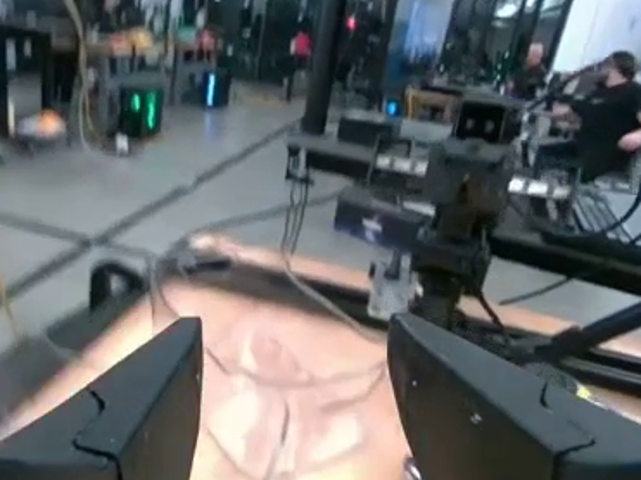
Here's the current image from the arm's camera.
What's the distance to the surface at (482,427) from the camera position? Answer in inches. ~3.0 in
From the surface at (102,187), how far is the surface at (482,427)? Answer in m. ~3.820 m
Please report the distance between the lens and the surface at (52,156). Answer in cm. ~405.9 cm
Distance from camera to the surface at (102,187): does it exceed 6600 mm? no
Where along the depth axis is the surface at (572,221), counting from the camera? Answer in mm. ~1034 mm
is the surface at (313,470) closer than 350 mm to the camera no
